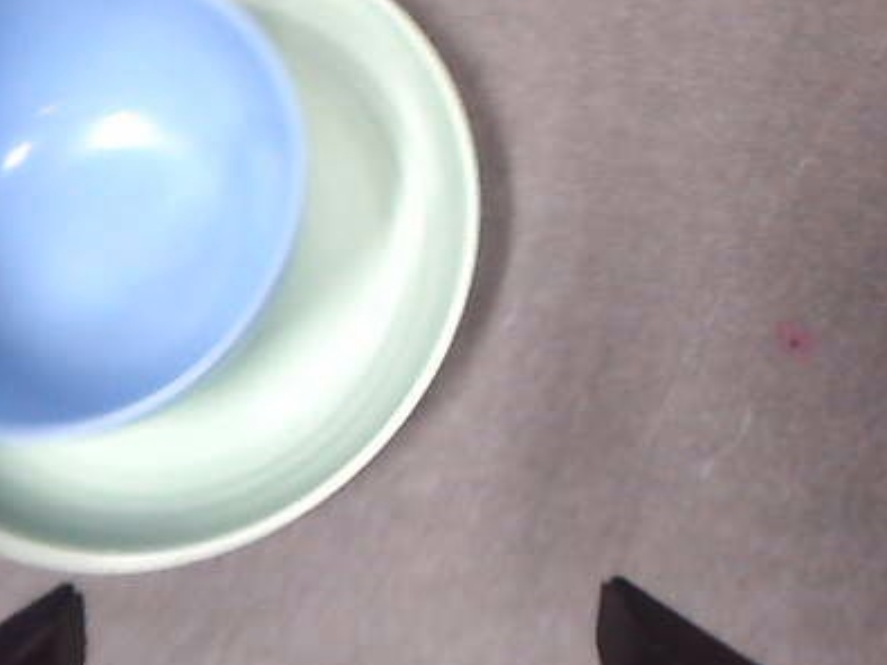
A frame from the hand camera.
**Question:** Relative to my fingertips, how far to the side is the untouched blue bowl at (x=57, y=194)?
[A] left: 9 cm
[B] right: 9 cm
**Answer:** [A]

**Question:** Could you work out how far sideways the hand needs to shift to line up with the green plate at (x=171, y=488)?
[A] right: 5 cm
[B] left: 5 cm
**Answer:** [B]

**Question:** would 30 cm of forward travel leave the gripper short of the green plate at (x=171, y=488)
[A] Yes
[B] No
**Answer:** [B]

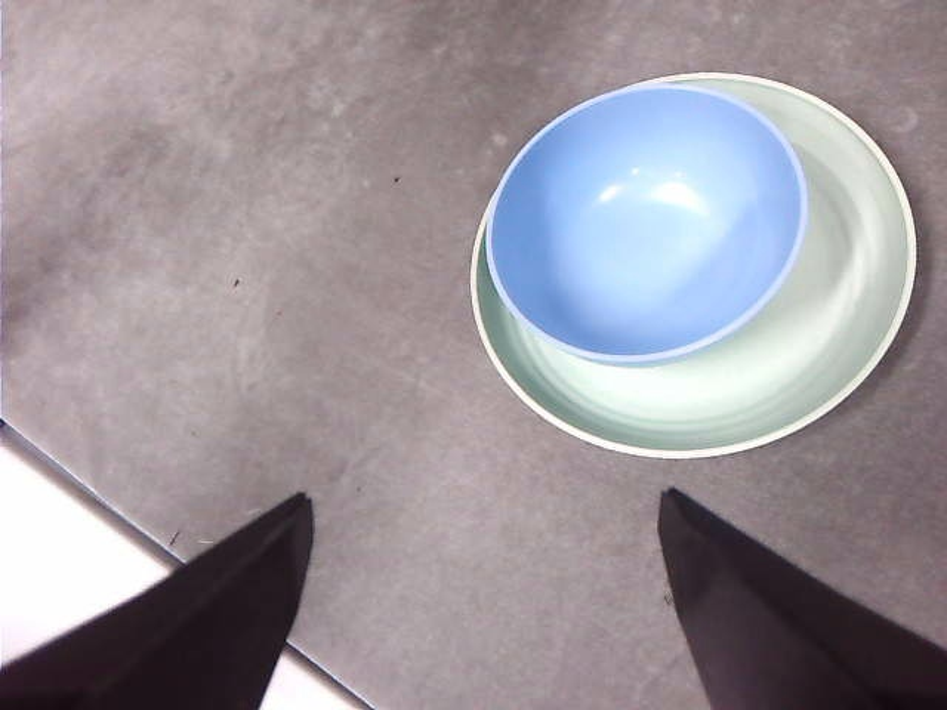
**Question:** Relative to my fingertips, how far to the side is the plate at (x=767, y=380)?
[A] left: 13 cm
[B] right: 13 cm
**Answer:** [B]

**Question:** Could you work out how far sideways the hand needs to shift to line up with the untouched blue bowl at (x=645, y=225)?
[A] left: 9 cm
[B] right: 9 cm
**Answer:** [B]

**Question:** would 10 cm of forward travel leave the gripper short of the untouched blue bowl at (x=645, y=225)
[A] Yes
[B] No
**Answer:** [A]

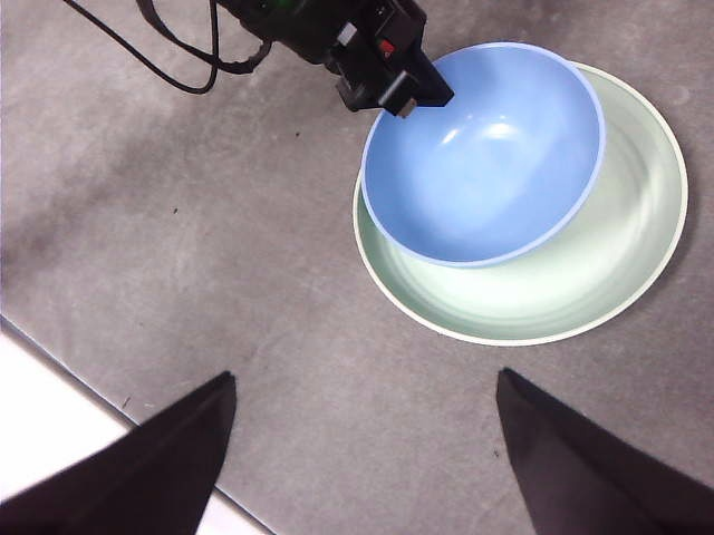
**Question:** Relative to my fingertips, how far to the side is the untouched blue bowl at (x=472, y=181)?
[A] right: 7 cm
[B] left: 7 cm
**Answer:** [A]

**Question:** Could you work out how far sideways the hand needs to shift to line up with the green plate at (x=561, y=290)?
[A] right: 12 cm
[B] left: 12 cm
**Answer:** [A]

**Question:** would 50 cm of forward travel leave the gripper short of the untouched blue bowl at (x=472, y=181)
[A] No
[B] Yes
**Answer:** [A]

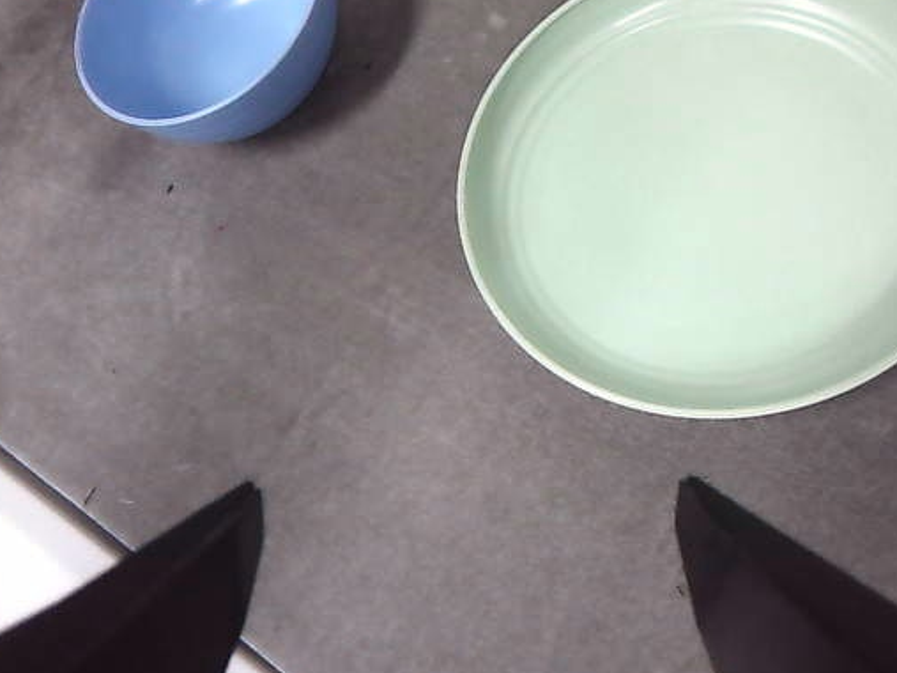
**Question:** Relative to my fingertips, how far to the side is the untouched blue bowl at (x=209, y=16)?
[A] left: 14 cm
[B] right: 14 cm
**Answer:** [A]

**Question:** Could you work out how far sideways the hand needs to shift to line up with the green plate at (x=731, y=174)?
[A] left: 11 cm
[B] right: 11 cm
**Answer:** [B]

**Question:** would 30 cm of forward travel leave the gripper short of the green plate at (x=731, y=174)
[A] Yes
[B] No
**Answer:** [B]

